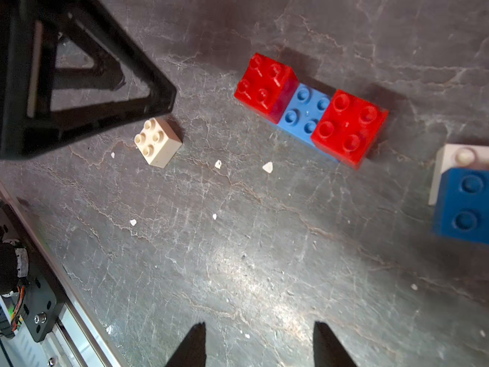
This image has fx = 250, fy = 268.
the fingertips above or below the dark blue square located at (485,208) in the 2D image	below
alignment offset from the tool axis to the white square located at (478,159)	4.6 in right, 1.9 in up
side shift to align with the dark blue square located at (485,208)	4.2 in right
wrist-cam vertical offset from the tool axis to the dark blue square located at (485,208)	1.3 in up
